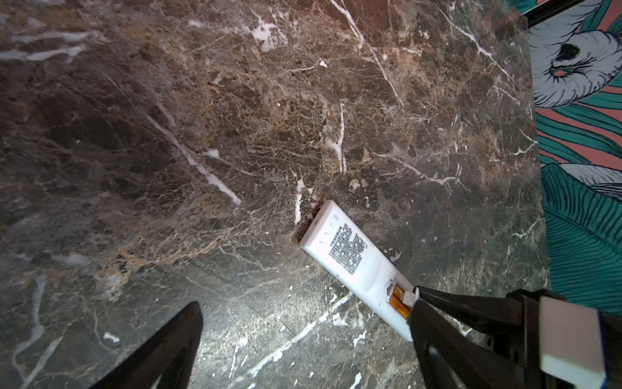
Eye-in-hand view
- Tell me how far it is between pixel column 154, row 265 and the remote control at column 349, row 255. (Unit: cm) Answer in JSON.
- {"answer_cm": 15.5}
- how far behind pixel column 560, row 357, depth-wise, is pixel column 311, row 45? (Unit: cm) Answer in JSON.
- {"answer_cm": 10.4}
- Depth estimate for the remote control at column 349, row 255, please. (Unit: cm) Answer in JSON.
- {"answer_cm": 20.5}
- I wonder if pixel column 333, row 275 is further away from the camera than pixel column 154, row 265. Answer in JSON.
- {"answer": true}
